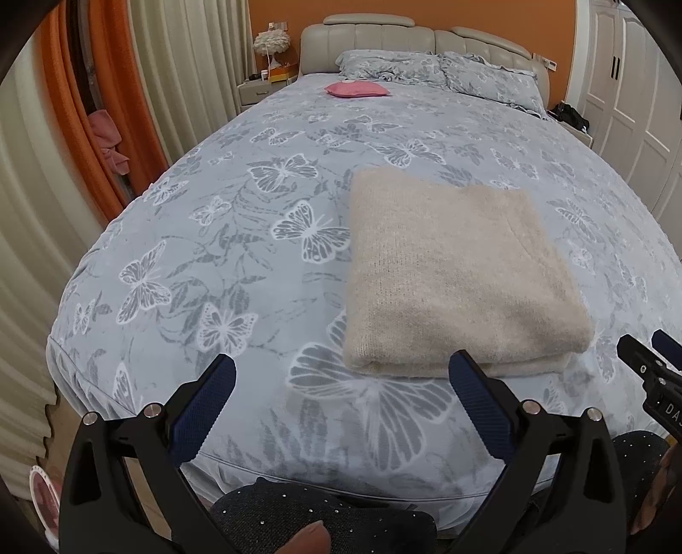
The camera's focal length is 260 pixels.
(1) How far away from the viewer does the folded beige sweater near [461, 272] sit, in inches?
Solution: approximately 7.5 in
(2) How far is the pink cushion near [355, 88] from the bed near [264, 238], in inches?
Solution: approximately 34.1 in
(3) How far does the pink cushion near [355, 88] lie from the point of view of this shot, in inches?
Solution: approximately 32.7 in
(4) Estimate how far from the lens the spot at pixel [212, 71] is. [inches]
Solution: approximately 45.3 in
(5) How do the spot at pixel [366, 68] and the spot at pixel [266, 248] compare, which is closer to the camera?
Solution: the spot at pixel [266, 248]
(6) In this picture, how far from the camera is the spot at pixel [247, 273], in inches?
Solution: approximately 11.4 in
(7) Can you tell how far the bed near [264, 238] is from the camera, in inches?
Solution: approximately 12.8 in
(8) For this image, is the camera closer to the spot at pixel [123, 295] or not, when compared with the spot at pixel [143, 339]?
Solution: no
